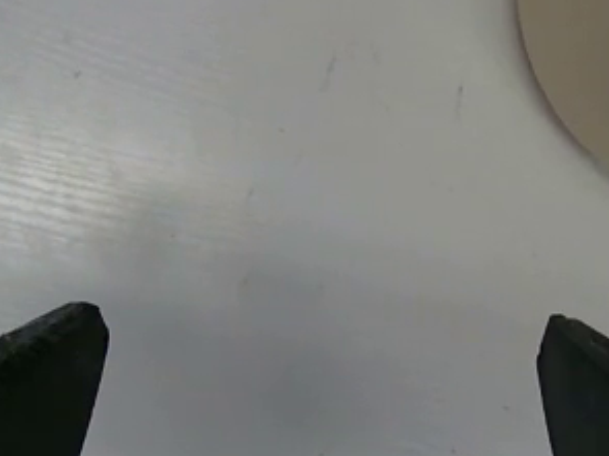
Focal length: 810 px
How far back from the lens is the surface at (221,261)? Give it in centimetres. -> 36.0 cm
What's the length of the vector from the surface at (434,13) to the surface at (308,11)? Give it in centimetres. -> 6.0 cm
How far from the camera would you say the surface at (176,71) is? Give it in centimetres. -> 35.6 cm
What distance is the surface at (153,62) from the camera at? Give it in centimetres. -> 35.5 cm
For this image, is the surface at (308,11) less than 80 cm away from the camera? (Y/N) -> Y
From this vantage point, how far off is the surface at (434,13)? Give it in centimetres. -> 37.9 cm
